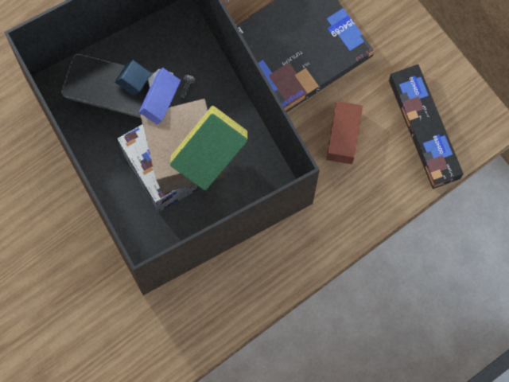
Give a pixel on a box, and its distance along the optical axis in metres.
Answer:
[425, 126], 2.403 metres

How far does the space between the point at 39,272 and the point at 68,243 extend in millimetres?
64

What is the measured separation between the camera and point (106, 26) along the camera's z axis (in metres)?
2.42

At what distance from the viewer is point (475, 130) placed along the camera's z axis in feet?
8.01

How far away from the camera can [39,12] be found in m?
2.48

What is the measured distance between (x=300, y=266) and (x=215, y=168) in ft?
0.85

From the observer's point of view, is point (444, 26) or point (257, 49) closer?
point (257, 49)

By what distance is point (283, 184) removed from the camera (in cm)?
241.5

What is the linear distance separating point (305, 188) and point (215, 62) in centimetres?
31.2

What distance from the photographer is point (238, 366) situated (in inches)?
125.43

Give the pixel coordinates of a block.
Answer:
(344, 132)

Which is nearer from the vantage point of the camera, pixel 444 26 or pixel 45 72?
pixel 45 72

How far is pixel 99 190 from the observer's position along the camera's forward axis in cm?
241.0

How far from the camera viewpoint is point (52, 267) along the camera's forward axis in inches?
93.92

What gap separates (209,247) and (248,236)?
0.10 m

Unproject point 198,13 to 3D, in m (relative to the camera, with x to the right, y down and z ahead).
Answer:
(-0.090, -0.284, 2.478)

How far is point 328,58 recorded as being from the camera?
2434 millimetres

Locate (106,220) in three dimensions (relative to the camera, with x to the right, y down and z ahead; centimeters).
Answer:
(-20.9, 4.1, 217.8)
